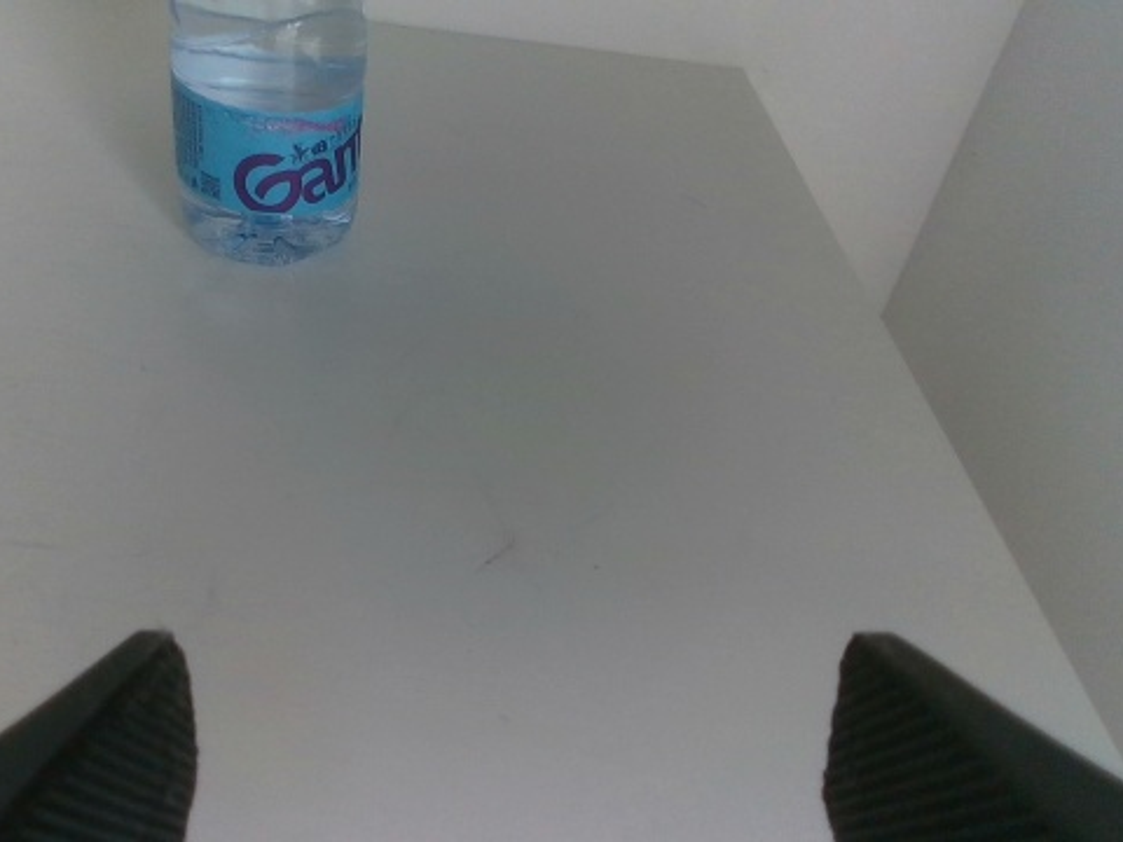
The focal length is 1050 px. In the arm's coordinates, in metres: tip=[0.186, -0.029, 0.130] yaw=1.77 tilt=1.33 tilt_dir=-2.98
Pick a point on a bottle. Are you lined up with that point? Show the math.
Bottle: at (267, 54)
Going straight down, the gripper lands: below the picture
Offset right in the picture ≈ -0.068 m
Offset up in the picture ≈ 0.269 m
Picture right, in the arm's axes = (cos(yaw), sin(yaw)) = (cos(1.77), sin(1.77)) = (-0.198, 0.980)
Picture up, in the arm's axes = (-sin(yaw), cos(yaw)) = (-0.980, -0.198)
Move = offset right * picture right + offset up * picture up = -0.068 * (-0.198, 0.980) + 0.269 * (-0.980, -0.198) = (-0.250, -0.120) m
Target = tip + move = (0.186, -0.029) + (-0.250, -0.120) = (-0.064, -0.149) m
Length of the move = sqrt((-0.250)^2 + (-0.120)^2) = 0.277 m
Lined up (within 0.02 m)? 0.277 >= 0.02, so no
